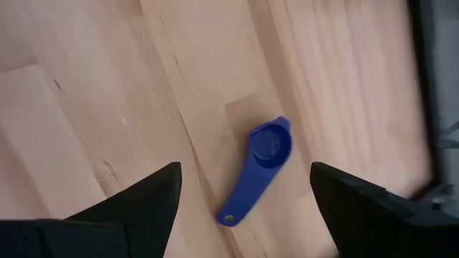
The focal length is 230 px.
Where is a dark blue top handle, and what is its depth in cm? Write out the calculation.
Location: (270, 137)
Edge pixels: (239, 221), (280, 117)
Apparent size = √((280 - 239)² + (221 - 117)²) = 112 px
Physical size ≈ 12.4 cm
Distance = focal length × physical size / apparent size = 230 × 12.4 / 112 = 25.5 cm
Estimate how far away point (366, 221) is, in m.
0.071
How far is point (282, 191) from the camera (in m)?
0.291
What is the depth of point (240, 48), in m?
0.257
